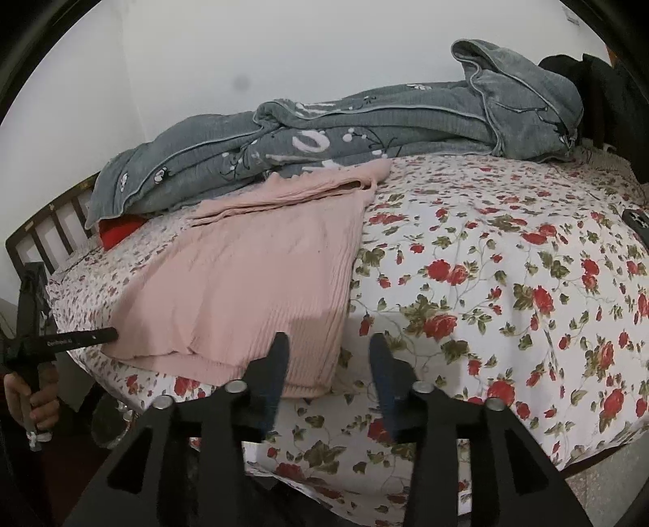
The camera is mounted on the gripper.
hey which is further back, the point at column 428, row 141 or the point at column 233, row 302
the point at column 428, row 141
how far away is the point at column 410, row 264 from the camera in this shot
I need it in cm.
about 18.0 cm
What distance separates the point at column 317, row 312 from the camera (cm)?
about 17.5 cm
How far off is the point at column 439, row 183 from whoever took this picture (cm)?
about 33.0 cm
distance from camera to the point at column 496, row 116 (cm)?
about 39.1 cm
What is the distance between the camera and the point at column 433, row 461 (cm)?
about 4.4 cm
How far do you reckon the point at column 410, row 264 is from the point at column 233, row 302 (cm)?
about 15.0 cm
